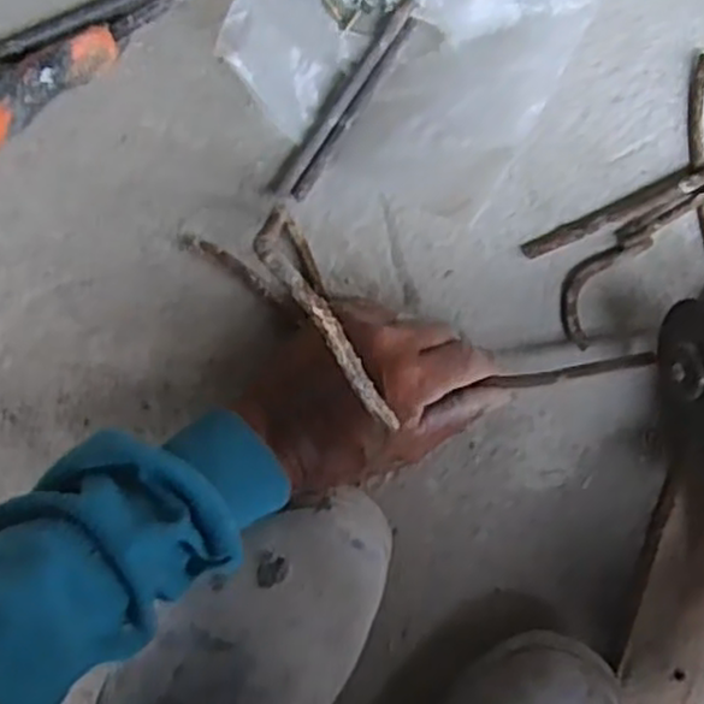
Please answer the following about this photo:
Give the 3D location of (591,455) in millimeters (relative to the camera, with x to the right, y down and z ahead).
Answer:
(135, 58, 490)

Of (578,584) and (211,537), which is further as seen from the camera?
(578,584)

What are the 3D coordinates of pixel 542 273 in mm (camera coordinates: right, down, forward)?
(104, -43, 469)

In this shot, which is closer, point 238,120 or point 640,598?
point 238,120

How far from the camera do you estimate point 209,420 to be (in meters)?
0.415

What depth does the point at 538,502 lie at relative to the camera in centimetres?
49.2

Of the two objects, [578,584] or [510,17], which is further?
[578,584]

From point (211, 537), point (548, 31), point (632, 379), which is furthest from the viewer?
point (632, 379)

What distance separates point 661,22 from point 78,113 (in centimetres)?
30.9

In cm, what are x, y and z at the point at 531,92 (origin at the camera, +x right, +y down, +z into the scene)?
(9.2, -13.3, 43.0)

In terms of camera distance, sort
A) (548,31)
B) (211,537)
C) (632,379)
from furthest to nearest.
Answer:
1. (632,379)
2. (548,31)
3. (211,537)

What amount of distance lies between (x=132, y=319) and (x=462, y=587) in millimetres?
231

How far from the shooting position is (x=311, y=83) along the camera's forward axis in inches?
17.19

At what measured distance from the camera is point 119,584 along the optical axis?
0.352 metres

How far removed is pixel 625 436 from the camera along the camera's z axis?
48.9cm

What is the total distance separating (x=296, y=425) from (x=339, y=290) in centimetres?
8.4

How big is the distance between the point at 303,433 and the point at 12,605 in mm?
145

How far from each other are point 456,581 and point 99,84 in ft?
1.064

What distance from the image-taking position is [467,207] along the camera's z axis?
1.403 feet

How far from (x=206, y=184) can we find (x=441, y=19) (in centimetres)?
14.8

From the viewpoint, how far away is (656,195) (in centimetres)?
46.1

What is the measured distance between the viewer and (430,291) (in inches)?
18.43

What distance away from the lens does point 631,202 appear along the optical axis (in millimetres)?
463
